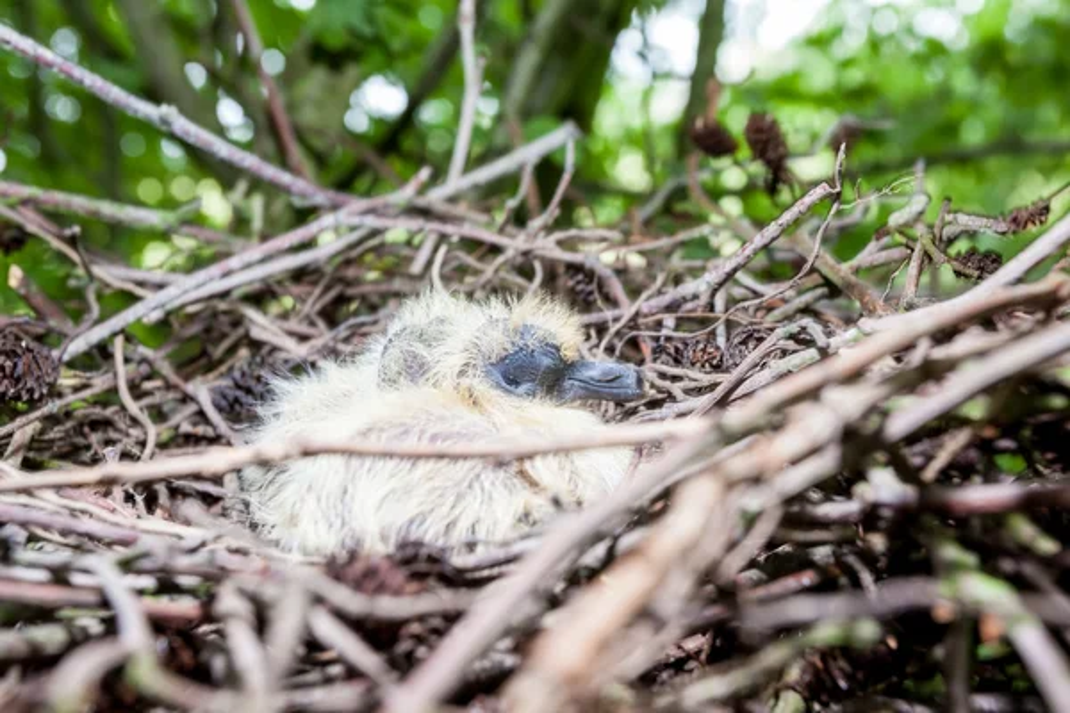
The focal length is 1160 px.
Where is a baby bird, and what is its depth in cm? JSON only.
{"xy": [439, 405], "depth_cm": 26.1}
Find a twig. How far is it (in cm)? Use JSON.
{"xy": [742, 254], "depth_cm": 26.3}
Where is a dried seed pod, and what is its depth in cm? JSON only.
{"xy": [769, 147], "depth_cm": 31.1}
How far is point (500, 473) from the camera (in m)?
0.238
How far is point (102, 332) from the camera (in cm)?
29.3
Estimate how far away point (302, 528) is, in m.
0.239
